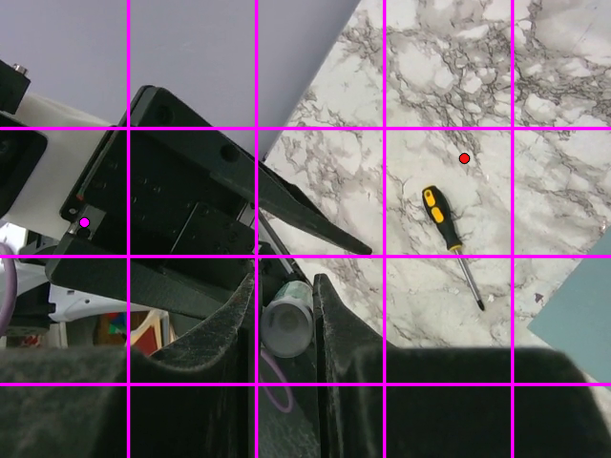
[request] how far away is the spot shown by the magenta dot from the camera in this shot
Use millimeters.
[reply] 163
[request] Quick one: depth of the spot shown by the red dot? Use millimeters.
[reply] 455
